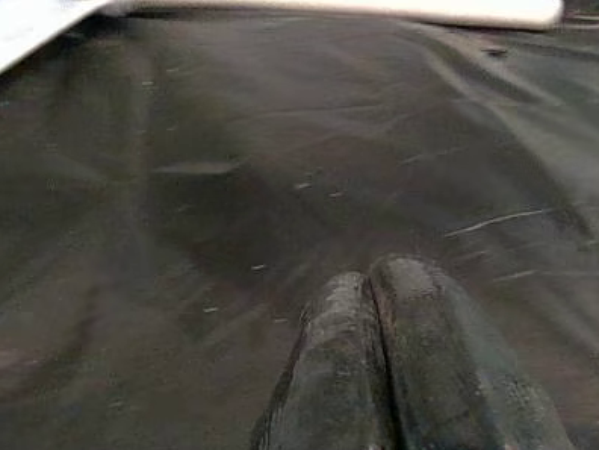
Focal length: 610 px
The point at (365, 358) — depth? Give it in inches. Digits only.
2.7
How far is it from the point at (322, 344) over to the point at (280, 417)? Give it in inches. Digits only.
0.4
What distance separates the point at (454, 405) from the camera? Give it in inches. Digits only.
2.4
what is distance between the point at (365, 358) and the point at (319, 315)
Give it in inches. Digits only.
0.4
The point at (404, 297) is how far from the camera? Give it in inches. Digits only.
3.0
